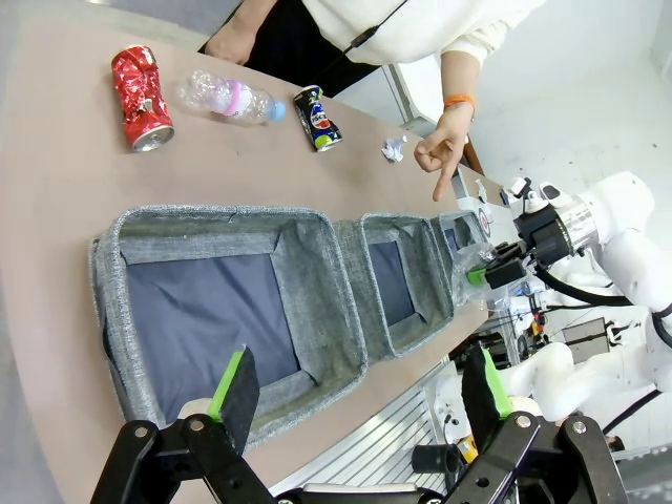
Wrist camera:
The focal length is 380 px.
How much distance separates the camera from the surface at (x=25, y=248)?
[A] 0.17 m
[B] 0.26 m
[B] 0.26 m
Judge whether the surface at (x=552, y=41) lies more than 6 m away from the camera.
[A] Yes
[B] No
[B] No
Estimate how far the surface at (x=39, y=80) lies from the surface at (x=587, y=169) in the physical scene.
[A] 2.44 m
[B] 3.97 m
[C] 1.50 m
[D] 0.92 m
[B] 3.97 m
